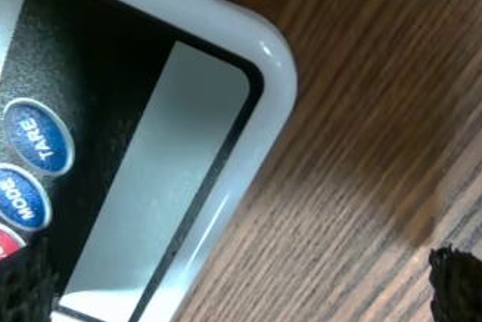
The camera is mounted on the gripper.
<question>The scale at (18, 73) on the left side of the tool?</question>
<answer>Yep</answer>
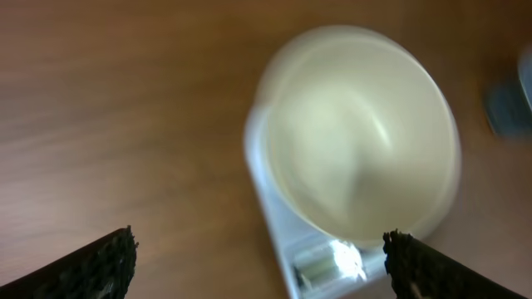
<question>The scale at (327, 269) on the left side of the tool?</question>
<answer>Nope</answer>
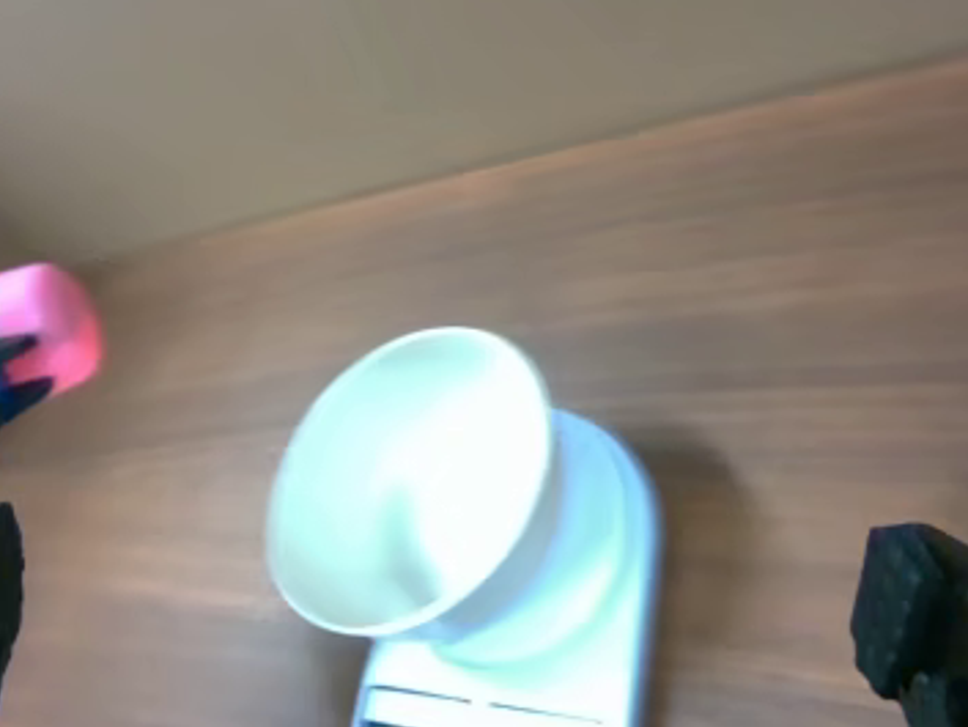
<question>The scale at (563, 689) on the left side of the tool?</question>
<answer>Nope</answer>
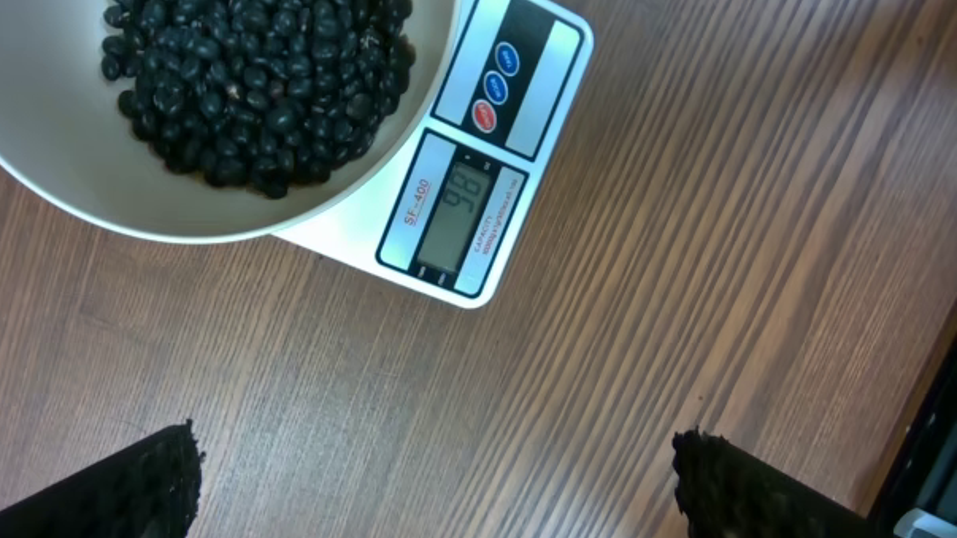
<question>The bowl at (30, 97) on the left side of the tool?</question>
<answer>Yep</answer>
